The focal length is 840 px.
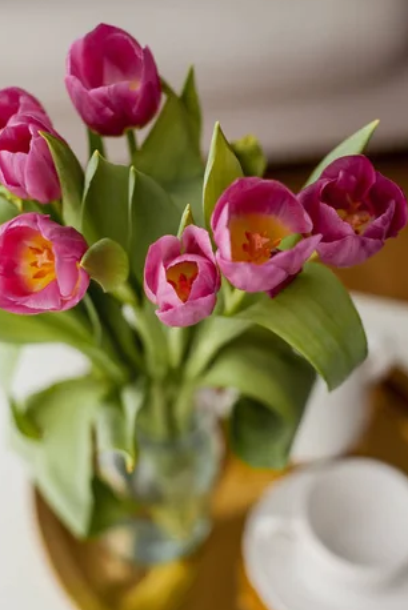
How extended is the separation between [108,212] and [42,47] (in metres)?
0.85

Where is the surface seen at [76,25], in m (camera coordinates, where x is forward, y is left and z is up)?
(1.28, 0.19, 0.42)

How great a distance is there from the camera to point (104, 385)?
0.64 metres

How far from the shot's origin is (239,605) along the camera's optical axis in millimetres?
768

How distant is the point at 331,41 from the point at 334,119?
0.63ft

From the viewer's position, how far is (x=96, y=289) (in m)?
0.56

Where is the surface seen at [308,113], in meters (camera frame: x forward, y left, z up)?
(1.52, -0.19, 0.34)

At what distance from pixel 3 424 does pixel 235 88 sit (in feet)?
2.44

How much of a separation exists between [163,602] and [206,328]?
0.32m

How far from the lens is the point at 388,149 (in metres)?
1.71

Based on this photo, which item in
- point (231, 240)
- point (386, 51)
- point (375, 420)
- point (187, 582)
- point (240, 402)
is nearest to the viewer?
point (231, 240)

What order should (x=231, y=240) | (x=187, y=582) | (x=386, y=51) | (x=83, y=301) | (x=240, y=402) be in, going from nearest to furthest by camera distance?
(x=231, y=240) → (x=83, y=301) → (x=240, y=402) → (x=187, y=582) → (x=386, y=51)

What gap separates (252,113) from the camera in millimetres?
1486

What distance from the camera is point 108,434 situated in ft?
2.02

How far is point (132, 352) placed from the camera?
623 millimetres

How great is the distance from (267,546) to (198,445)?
12cm

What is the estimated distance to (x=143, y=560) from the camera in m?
0.80

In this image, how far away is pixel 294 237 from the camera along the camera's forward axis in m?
0.46

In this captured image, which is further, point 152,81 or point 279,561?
point 279,561

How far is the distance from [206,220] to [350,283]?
41.9 inches

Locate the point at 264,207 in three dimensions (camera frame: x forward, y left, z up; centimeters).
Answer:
(44, -3, 5)

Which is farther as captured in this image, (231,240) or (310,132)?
(310,132)

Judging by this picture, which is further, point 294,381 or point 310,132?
point 310,132
